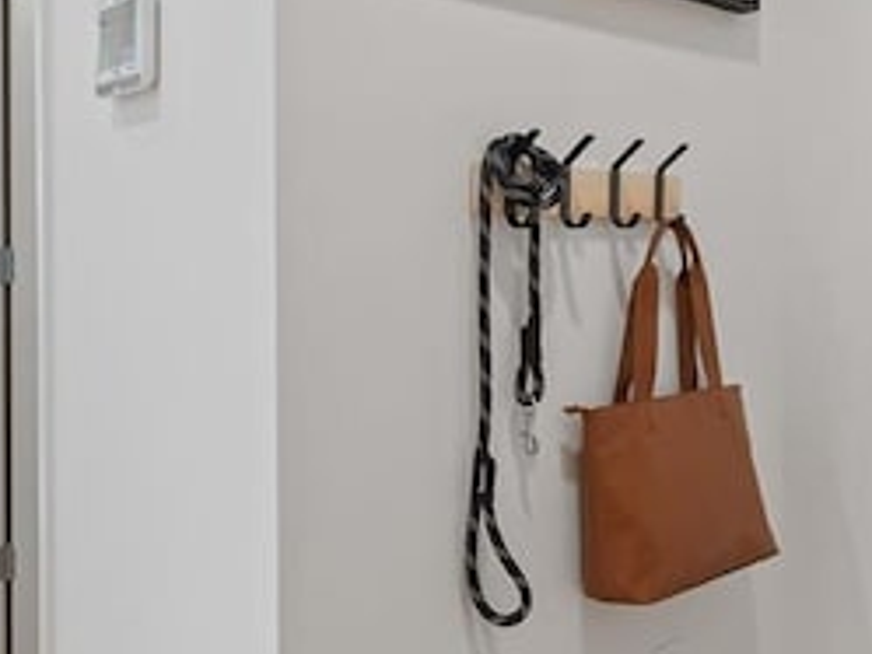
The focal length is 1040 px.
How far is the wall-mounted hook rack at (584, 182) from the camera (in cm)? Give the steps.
Opposite edges: (477, 178), (681, 182)
True size ≈ 31.6 cm
Size in the image = √((681 − 477)² + (182 − 178)²) = 204 px
Distance from the camera = focal length × true size / size in the image = 1040 × 31.6 / 204 = 161.1 cm
